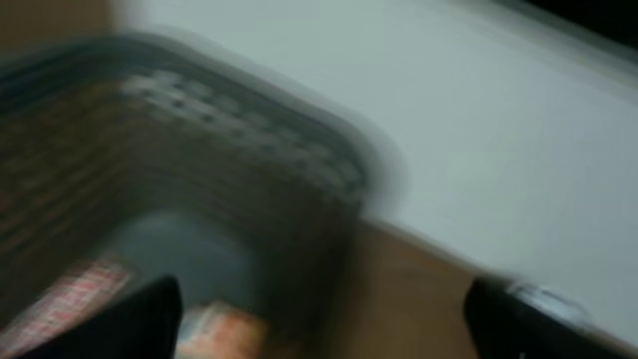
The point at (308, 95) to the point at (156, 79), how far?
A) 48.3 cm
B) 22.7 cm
B
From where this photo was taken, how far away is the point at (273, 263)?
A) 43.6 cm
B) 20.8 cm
A
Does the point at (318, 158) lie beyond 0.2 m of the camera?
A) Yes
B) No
A
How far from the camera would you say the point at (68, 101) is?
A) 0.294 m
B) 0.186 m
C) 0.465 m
A
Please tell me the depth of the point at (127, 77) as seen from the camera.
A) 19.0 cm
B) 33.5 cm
B
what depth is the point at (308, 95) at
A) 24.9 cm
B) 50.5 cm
B
